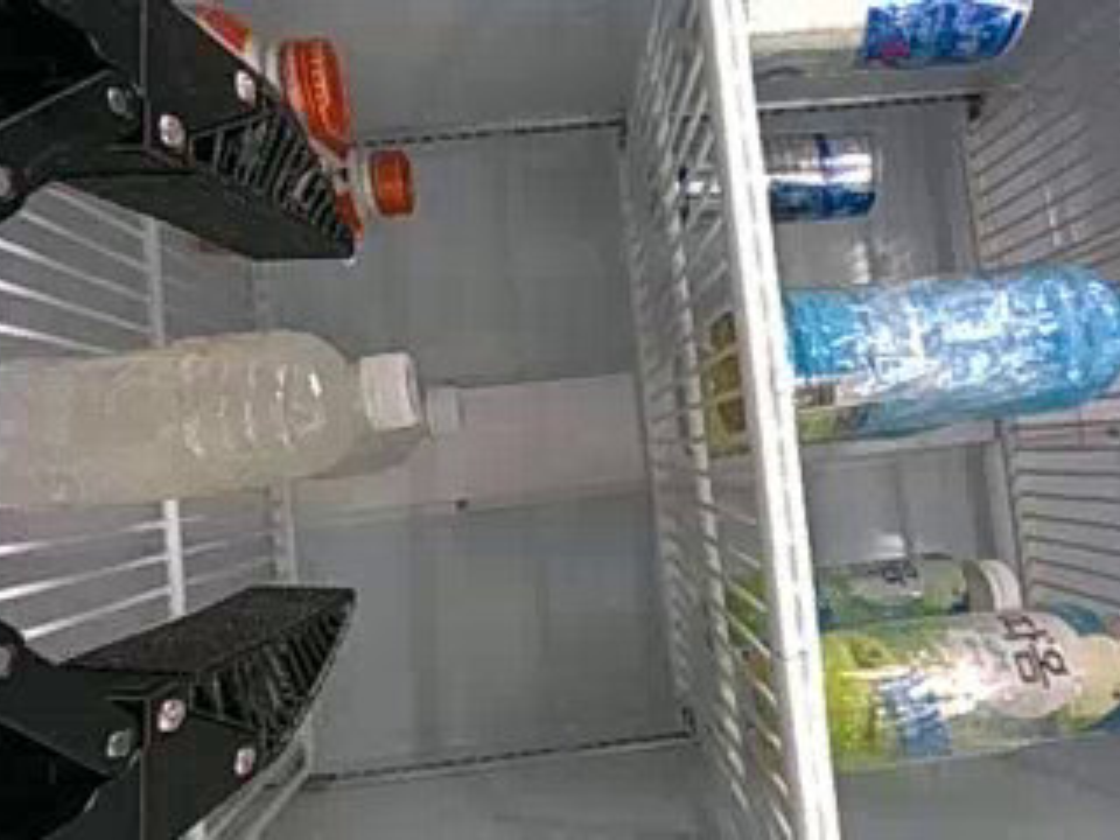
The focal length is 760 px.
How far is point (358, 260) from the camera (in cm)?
59.2
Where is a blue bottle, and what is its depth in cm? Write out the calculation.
Position in the image: (929, 355)
Opposite edges: (990, 279), (1003, 415)
Apparent span = sqrt((1003 - 990)**2 + (415 - 279)**2) = 137 px
True span ~ 5.8 cm
Distance from the camera = focal length * true span / apparent span = 760 * 5.8 / 137 = 32.2 cm
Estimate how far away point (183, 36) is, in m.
0.130
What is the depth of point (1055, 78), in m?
0.549
